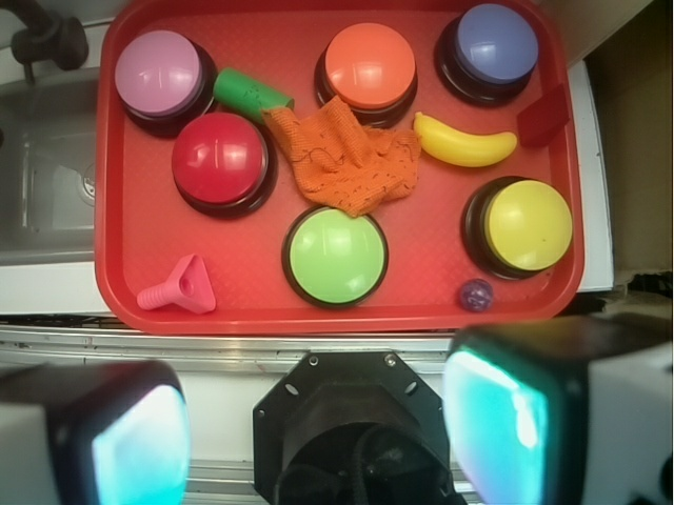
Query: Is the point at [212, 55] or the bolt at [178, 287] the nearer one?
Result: The bolt at [178, 287]
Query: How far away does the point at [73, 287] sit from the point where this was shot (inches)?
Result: Roughly 11.4 inches
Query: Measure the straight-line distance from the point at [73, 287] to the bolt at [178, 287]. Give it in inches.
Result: Roughly 4.7 inches
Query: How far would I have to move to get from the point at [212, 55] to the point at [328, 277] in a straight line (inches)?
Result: Roughly 8.9 inches
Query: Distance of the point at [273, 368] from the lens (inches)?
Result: Roughly 10.9 inches
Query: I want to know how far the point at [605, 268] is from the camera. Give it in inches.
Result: Roughly 11.9 inches
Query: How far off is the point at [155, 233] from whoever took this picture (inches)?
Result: Roughly 11.5 inches
